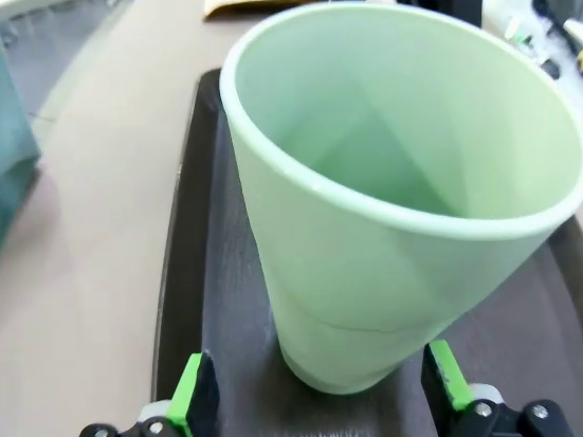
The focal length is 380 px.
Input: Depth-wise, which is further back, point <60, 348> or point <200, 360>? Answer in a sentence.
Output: When point <60, 348> and point <200, 360> are compared by camera distance, the farther is point <60, 348>.
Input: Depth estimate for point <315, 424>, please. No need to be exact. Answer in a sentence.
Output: The camera's distance to point <315, 424> comes out to 175 mm.
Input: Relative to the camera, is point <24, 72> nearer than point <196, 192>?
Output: No
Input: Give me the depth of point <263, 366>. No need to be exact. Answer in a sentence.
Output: The camera's distance to point <263, 366> comes out to 194 mm.
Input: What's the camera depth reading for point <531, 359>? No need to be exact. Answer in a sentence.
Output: Point <531, 359> appears at a camera distance of 195 mm.
